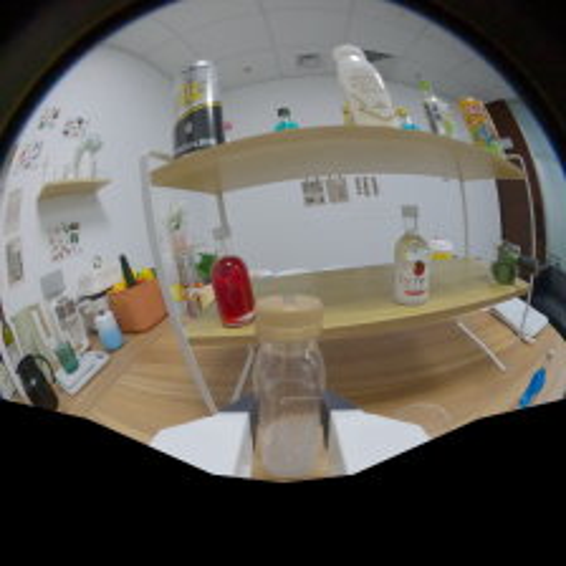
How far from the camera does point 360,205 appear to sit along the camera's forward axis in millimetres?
1841

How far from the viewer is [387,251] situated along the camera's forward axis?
6.358 ft

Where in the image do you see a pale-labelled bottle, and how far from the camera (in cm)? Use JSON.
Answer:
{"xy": [410, 261], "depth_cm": 18.1}

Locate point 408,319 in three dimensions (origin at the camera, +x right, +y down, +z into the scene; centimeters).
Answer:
(11.5, 3.2, 17.9)

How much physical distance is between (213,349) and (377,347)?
1.160 feet

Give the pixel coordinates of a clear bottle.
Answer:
[289,385]

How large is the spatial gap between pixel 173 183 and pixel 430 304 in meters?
0.296

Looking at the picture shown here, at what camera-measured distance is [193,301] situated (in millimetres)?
653

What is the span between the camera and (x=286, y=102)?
5.211 ft

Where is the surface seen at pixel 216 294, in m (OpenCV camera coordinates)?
(-0.065, 0.010, 0.209)

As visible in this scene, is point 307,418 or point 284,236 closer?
point 307,418

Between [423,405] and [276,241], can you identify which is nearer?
[423,405]

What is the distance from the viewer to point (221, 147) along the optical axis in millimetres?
149

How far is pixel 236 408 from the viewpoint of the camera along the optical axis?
0.325 ft

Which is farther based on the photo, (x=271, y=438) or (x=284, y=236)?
(x=284, y=236)

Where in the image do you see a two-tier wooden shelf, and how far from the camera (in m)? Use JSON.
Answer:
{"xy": [367, 145], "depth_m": 0.162}

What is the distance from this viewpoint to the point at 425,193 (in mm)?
1713

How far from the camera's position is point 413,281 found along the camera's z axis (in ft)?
0.606

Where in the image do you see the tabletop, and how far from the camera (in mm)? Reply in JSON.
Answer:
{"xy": [152, 372], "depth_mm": 393}

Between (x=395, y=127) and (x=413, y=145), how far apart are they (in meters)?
0.034

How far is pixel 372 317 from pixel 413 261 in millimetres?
65

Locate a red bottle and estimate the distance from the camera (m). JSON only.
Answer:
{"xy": [233, 289], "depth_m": 0.203}
